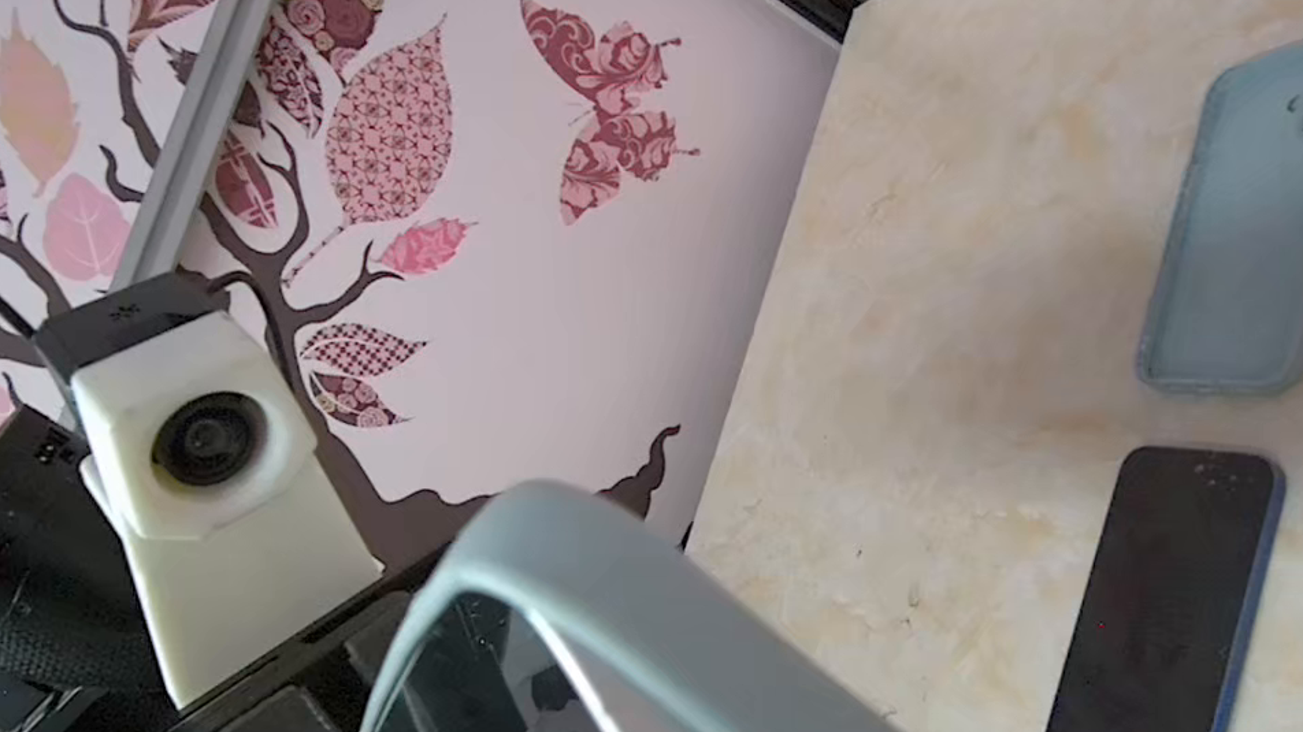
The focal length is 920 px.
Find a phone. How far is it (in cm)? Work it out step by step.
Location: (1187, 532)
Opposite edges: (1077, 615), (1242, 661)
Size in pixels = sqrt((1242 - 1077)^2 + (661 - 615)^2) = 171 px
Actual size ≈ 6.8 cm
Depth = focal length * actual size / size in pixels = 920 * 6.8 / 171 = 36.6 cm
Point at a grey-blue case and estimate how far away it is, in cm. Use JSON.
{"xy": [1251, 241], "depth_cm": 39.9}
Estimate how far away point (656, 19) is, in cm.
81.9
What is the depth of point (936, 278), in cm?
58.9
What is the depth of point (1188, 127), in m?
0.453
